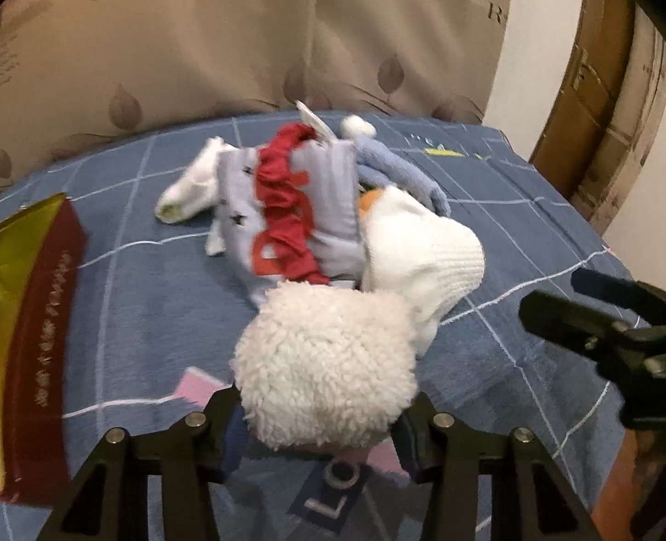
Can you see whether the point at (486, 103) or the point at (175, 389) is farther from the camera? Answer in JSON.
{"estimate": "point at (486, 103)"}

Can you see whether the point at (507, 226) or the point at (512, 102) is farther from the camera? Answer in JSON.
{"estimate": "point at (512, 102)"}

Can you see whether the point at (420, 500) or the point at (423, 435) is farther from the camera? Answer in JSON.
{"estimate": "point at (420, 500)"}

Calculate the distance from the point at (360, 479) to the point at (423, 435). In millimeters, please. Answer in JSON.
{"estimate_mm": 63}

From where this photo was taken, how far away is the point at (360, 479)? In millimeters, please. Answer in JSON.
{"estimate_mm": 105}

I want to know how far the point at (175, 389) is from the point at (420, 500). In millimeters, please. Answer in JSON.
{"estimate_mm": 136}

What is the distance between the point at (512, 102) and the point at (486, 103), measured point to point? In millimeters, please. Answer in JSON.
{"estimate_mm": 133}

